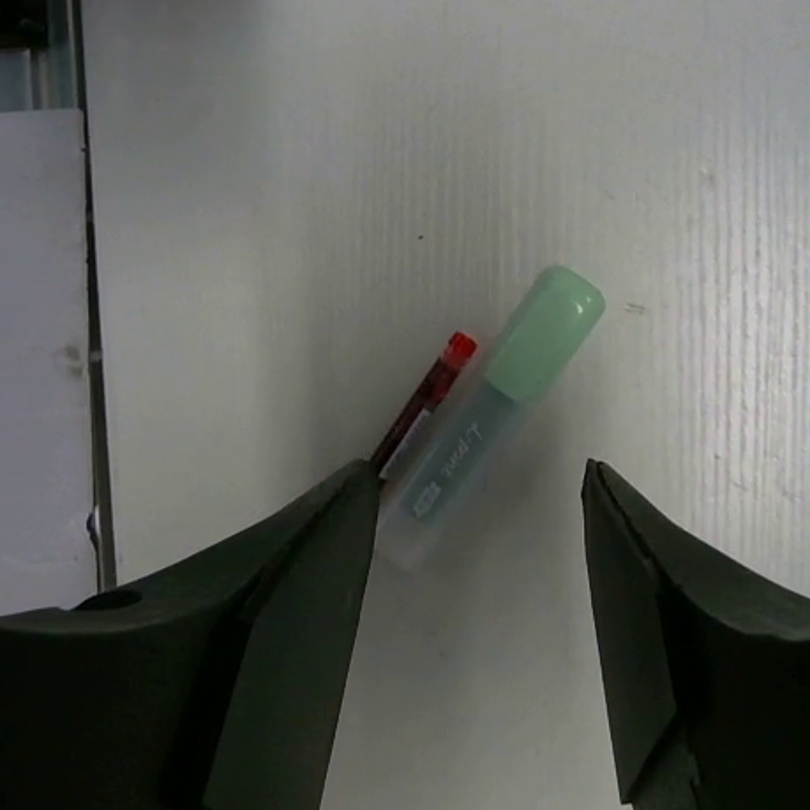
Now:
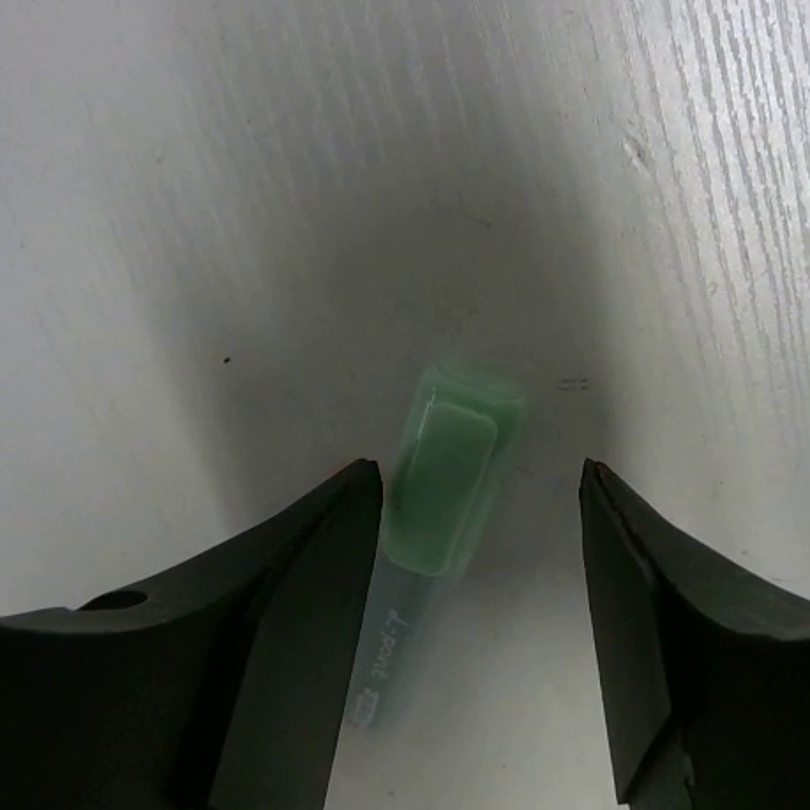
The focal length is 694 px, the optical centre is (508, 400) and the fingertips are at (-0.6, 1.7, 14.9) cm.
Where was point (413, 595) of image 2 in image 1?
[494, 415]
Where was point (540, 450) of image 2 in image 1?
[601, 348]
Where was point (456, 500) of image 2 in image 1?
[546, 349]
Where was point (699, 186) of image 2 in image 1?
[740, 205]
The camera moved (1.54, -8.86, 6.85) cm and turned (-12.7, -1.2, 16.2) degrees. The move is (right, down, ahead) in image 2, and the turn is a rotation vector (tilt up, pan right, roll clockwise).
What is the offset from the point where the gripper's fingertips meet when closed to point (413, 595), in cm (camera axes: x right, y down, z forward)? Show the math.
In image 1: (494, 415)
Lens distortion: small
Without the rotation = (494, 415) rotated by (12.7, 1.2, -16.2) degrees = (491, 263)
Parallax in y = 263 - 595 = -332 px
Pixels from centre = 263 - 400 = -137 px
Depth = (focal length * move down - pixels from centre * move ahead) / parallax = (694 * (-8.86) - (-137) * 6.85) / (-332) = (-6148.84 - (-938.45)) / (-332) = -5210.39 / (-332) = 15.7 cm
Right of the camera = (x - centre x) * depth / focal length = (413 - 508) * 15.7 / 694 = -2.1 cm
Down from the camera = (y - centre y) * depth / focal length = (595 - 400) * 15.7 / 694 = 4.4 cm
From the fingertips = (right, down, depth) - fingertips = (-2.1, 4.4, 15.7) - (-0.6, 1.7, 14.9) = (-1.5, 2.7, 0.8) cm
If I closed now, would that point be between the fingertips? no
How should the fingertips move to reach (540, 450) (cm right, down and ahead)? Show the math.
In image 1: (601, 348)
Lens distortion: small
Without the rotation = (601, 348) rotated by (12.7, 1.2, -16.2) degrees = (579, 162)
Parallax in y = 162 - 450 = -288 px
Pixels from centre = 162 - 400 = -238 px
Depth = (focal length * move down - pixels from centre * move ahead) / parallax = (694 * (-8.86) - (-238) * 6.85) / (-288) = (-6148.84 - (-1630.3)) / (-288) = -4518.54 / (-288) = 15.7 cm
Right of the camera = (x - centre x) * depth / focal length = (540 - 508) * 15.7 / 694 = 0.7 cm
Down from the camera = (y - centre y) * depth / focal length = (450 - 400) * 15.7 / 694 = 1.1 cm
From the fingertips = (right, down, depth) - fingertips = (0.7, 1.1, 15.7) - (-0.6, 1.7, 14.9) = (1.3, -0.6, 0.8) cm
If I closed now, would that point be between the fingertips? maybe
